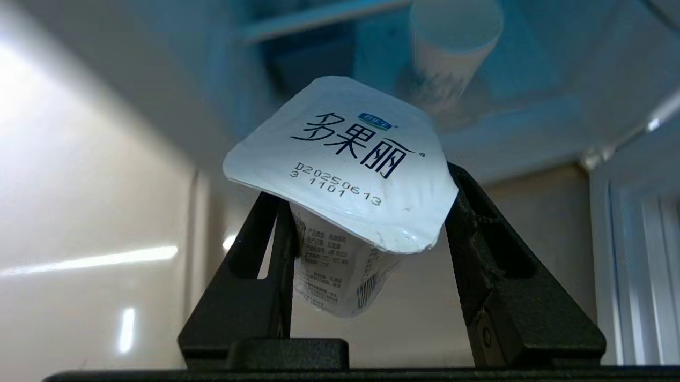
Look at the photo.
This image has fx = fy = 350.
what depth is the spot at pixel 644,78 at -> The depth is 0.284 meters.
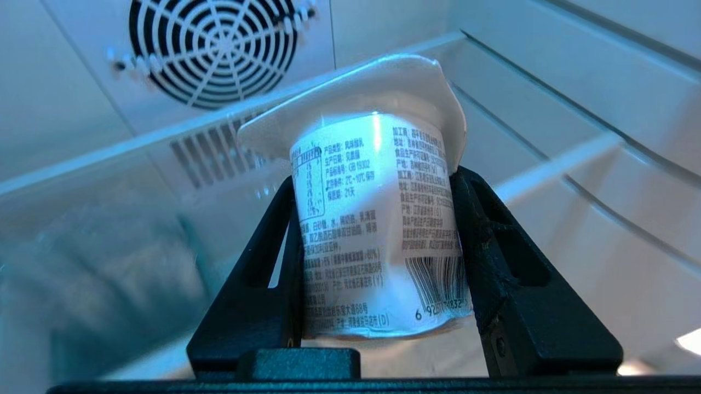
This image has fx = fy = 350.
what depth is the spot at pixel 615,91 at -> The depth is 0.149 meters.
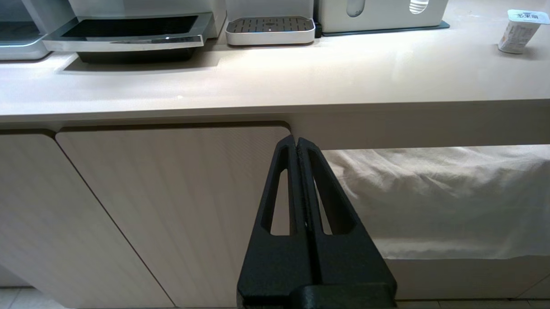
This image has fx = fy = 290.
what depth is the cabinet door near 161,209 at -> The depth is 0.633 meters.
